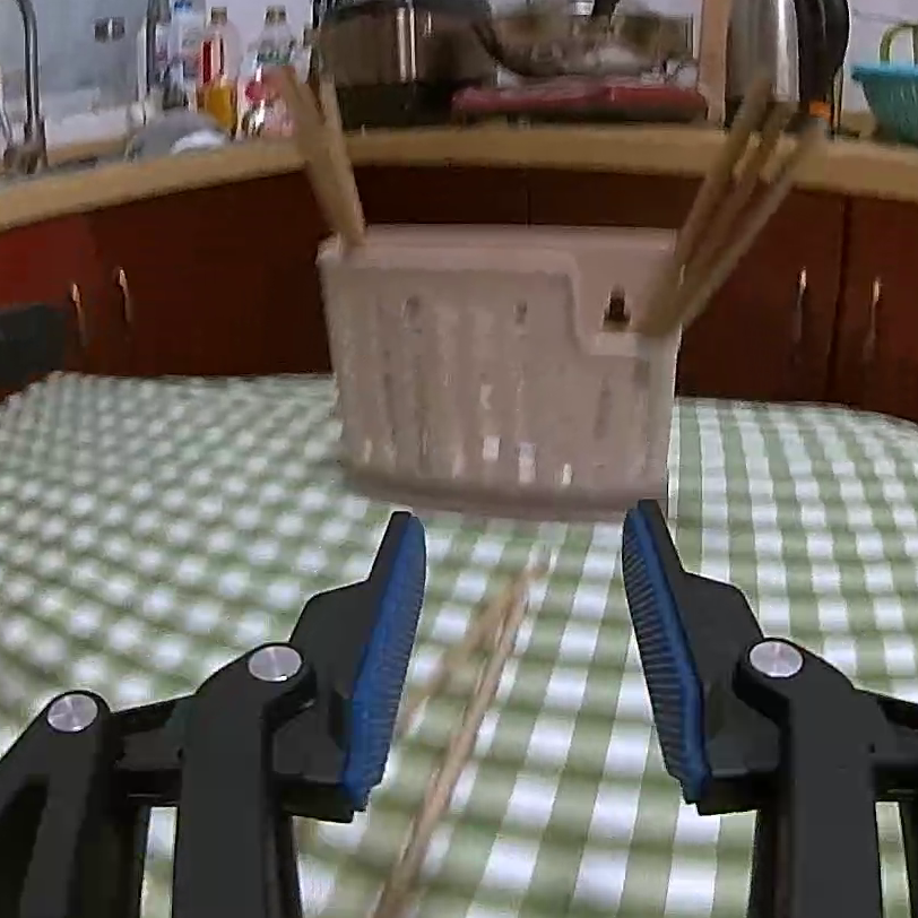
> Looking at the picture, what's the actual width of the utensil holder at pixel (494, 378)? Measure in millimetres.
178
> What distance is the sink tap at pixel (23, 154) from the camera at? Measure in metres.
0.919
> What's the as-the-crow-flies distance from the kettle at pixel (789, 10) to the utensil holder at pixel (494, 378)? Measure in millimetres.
683
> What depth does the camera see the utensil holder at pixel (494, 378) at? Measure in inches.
13.6
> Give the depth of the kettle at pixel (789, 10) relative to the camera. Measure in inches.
29.0
